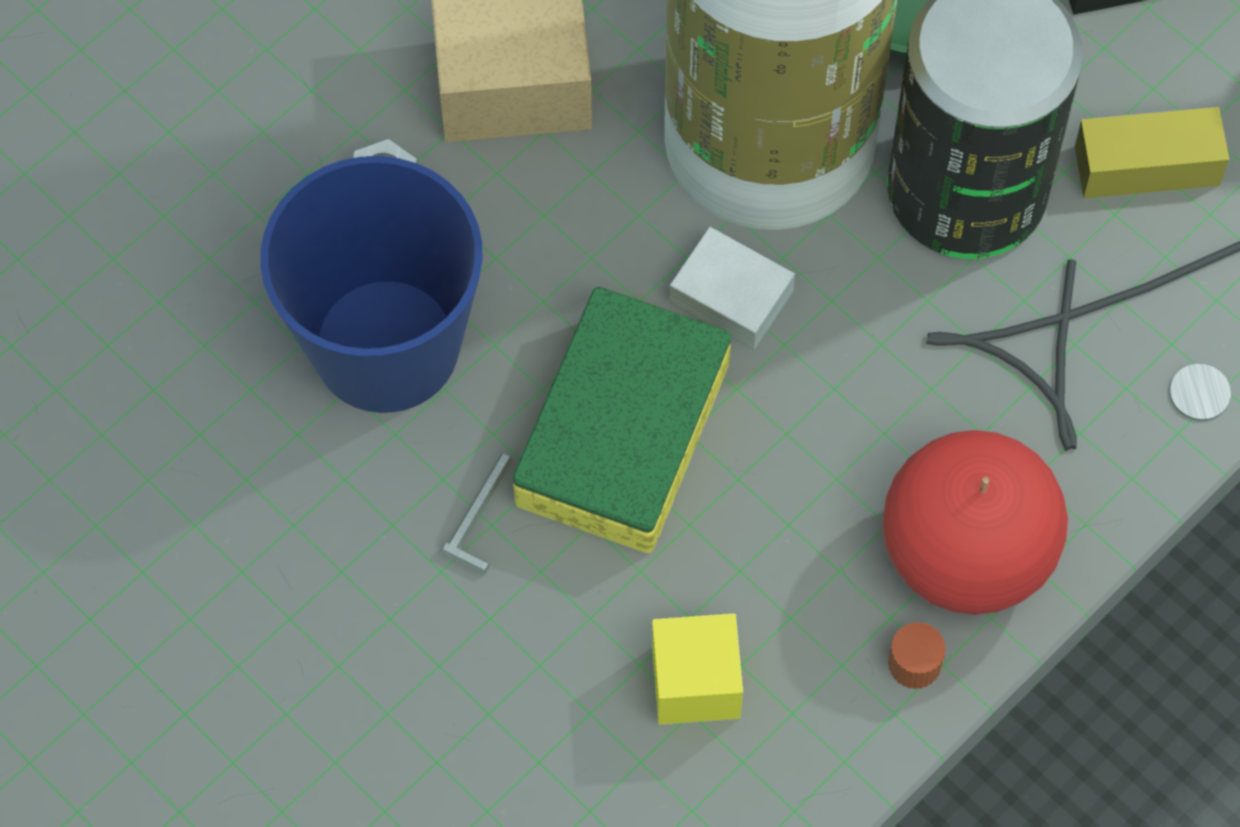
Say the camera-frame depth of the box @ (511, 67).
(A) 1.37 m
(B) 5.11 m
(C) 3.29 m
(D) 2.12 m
A
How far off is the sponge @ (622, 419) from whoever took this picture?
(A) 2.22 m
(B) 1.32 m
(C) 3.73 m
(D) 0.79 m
B
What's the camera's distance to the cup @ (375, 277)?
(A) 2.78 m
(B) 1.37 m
B
